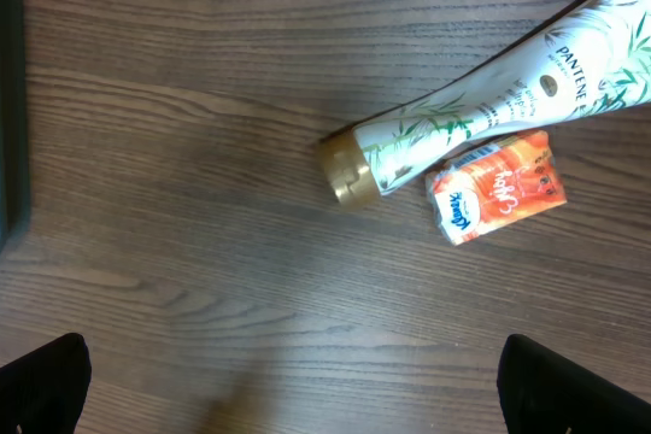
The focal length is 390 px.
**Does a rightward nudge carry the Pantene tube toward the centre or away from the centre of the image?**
away from the centre

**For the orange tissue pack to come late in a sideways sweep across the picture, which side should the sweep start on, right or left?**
left

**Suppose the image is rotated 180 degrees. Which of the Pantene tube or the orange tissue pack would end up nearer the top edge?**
the orange tissue pack

